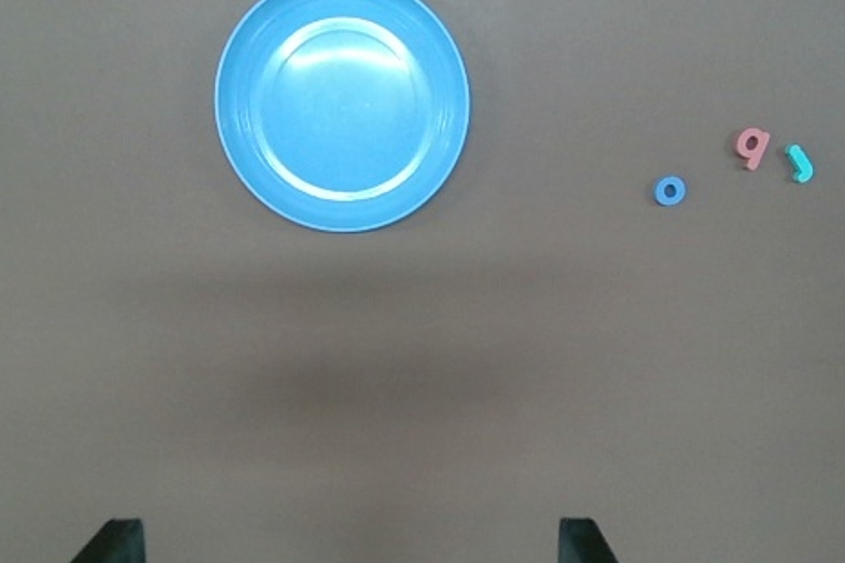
Query: Should the hand be moved left or right to match up with the blue plate @ (342, 84)? Answer in JSON.
Result: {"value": "left"}
Query: Vertically, in the tool's frame, how far is it from the tool tip's line to the blue plate @ (342, 84) (centimetres)? Answer in JSON. Positive means down.
Result: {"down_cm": -17.3}
Query: In gripper-forward terms, how far away is the blue plate @ (342, 84) from the tips (centimetres)? Answer in JSON.
Result: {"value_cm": 41.0}
